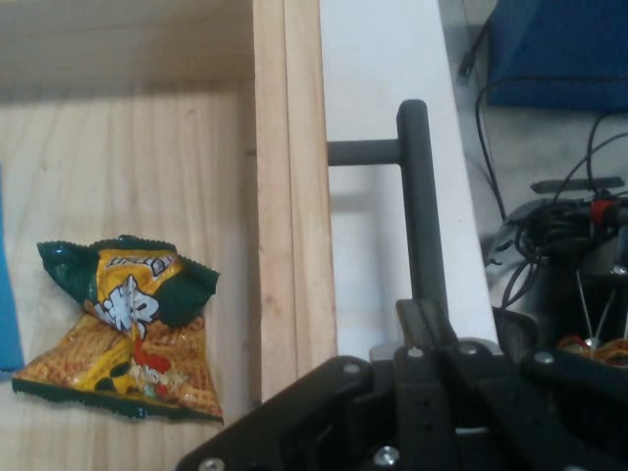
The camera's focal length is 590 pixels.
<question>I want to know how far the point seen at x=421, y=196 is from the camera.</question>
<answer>11.6 inches</answer>
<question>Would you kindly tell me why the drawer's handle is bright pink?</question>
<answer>It isn't pink; it's dark grey.</answer>
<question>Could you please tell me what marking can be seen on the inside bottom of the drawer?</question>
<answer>It has a light wood grain pattern.</answer>
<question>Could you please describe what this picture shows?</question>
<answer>A crumpled snack packet lies in an open wooden drawer with a dark handle, with black gripper parts in the foreground and tangled cables off to the right.</answer>
